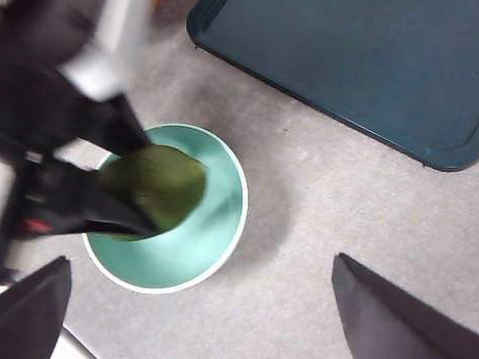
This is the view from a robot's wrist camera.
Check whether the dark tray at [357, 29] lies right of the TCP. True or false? true
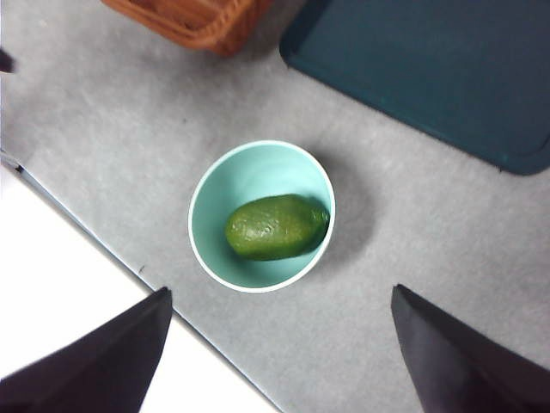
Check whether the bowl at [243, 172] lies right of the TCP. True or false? false
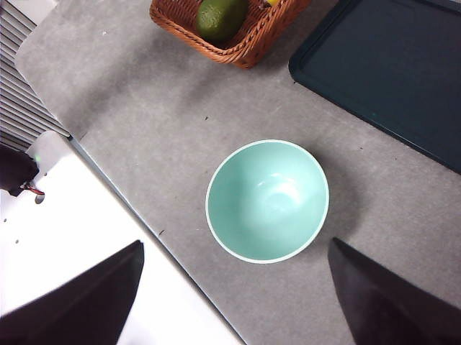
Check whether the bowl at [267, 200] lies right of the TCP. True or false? true
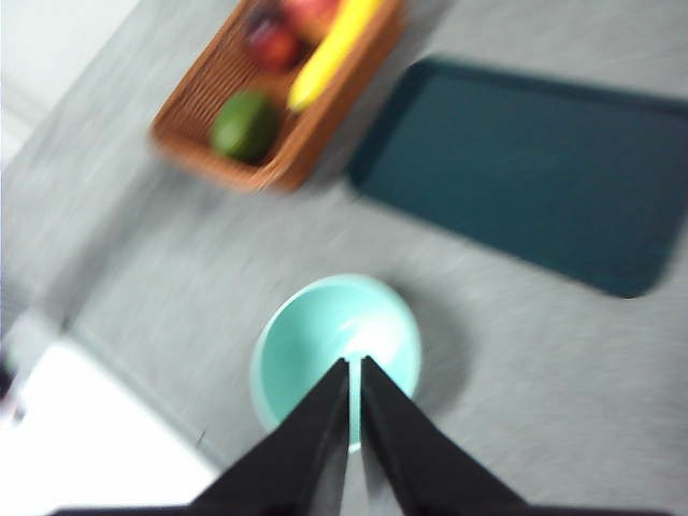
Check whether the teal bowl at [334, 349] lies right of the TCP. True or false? false
